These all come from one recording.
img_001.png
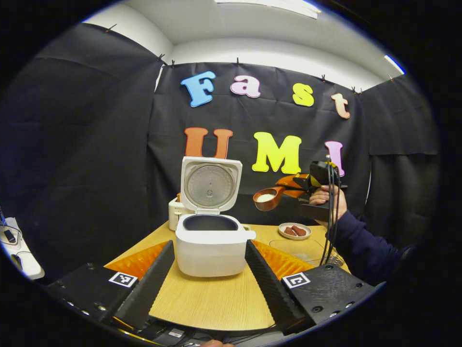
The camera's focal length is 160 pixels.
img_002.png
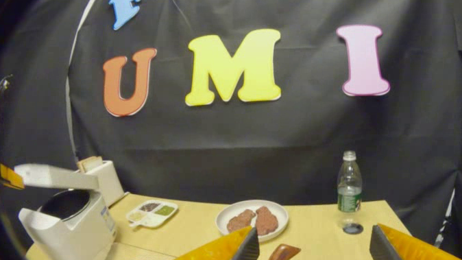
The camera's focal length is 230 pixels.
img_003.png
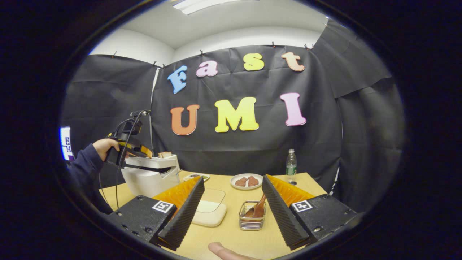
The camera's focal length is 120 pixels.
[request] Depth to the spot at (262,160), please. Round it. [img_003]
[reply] 83 cm
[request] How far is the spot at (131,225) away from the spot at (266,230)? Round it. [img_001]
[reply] 85 cm
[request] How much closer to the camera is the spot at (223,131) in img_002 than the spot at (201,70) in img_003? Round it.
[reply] 21 cm
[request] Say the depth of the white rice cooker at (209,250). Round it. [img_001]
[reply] 34 cm
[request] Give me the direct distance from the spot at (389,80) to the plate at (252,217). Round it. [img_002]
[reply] 69 cm
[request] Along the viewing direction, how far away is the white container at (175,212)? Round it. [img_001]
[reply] 64 cm
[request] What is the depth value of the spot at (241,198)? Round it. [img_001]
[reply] 99 cm
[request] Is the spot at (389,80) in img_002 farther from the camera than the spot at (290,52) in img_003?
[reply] no
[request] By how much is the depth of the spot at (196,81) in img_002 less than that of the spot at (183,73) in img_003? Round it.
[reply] 23 cm
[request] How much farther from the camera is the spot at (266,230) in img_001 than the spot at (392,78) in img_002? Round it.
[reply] 18 cm
